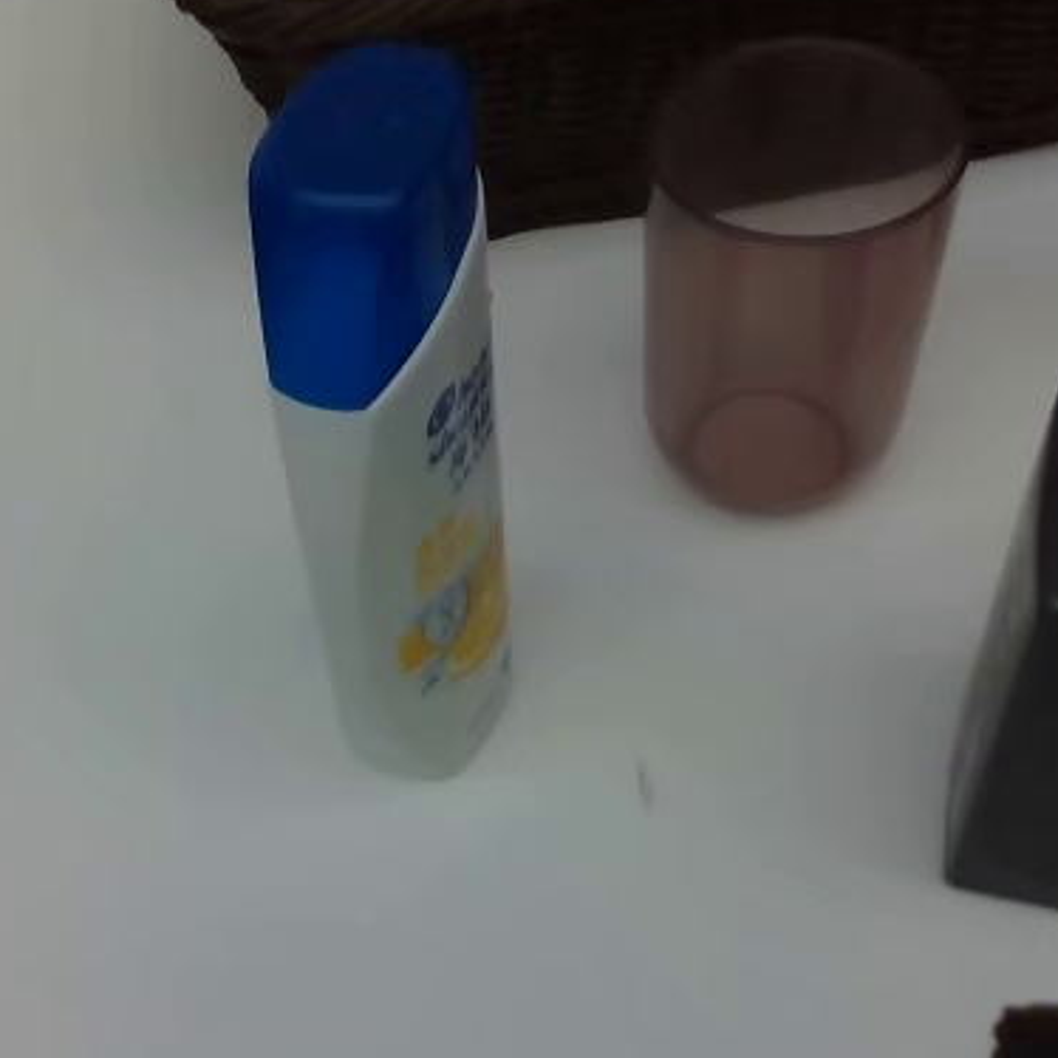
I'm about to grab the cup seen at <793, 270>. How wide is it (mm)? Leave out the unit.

66

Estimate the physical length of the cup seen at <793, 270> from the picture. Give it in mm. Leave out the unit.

117

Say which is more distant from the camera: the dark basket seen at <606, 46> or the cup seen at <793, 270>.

dark basket

